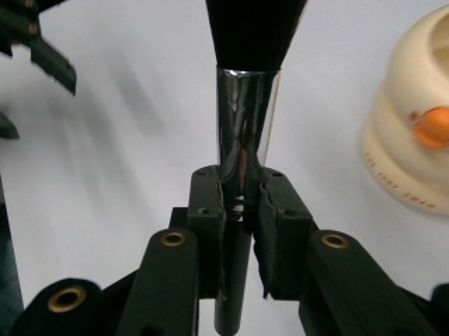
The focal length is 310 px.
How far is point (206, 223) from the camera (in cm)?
7.6
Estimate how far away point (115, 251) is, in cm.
23.5
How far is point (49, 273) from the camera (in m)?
0.238
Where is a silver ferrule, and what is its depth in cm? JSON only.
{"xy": [246, 87], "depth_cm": 7.6}
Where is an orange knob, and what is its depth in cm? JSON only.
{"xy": [438, 123], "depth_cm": 13.9}
